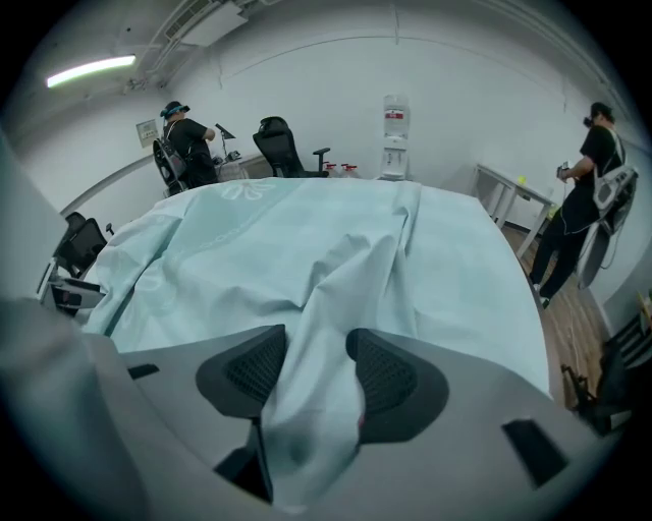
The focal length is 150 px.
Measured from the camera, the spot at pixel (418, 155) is 147 cm away.
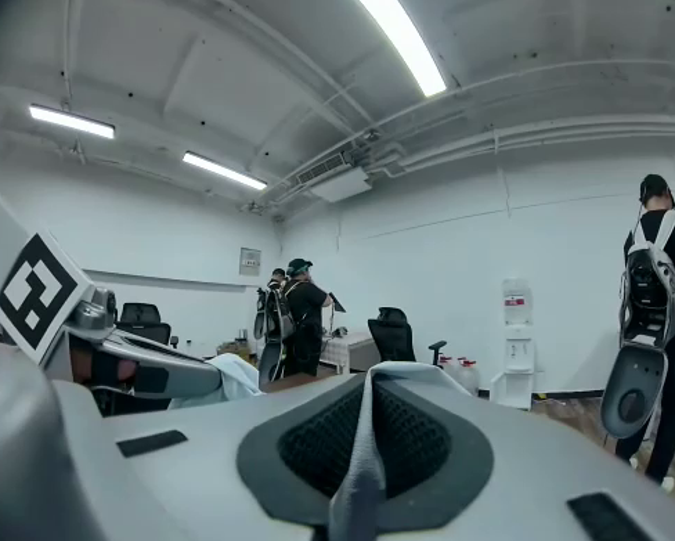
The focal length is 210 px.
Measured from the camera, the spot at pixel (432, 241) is 242 cm away.
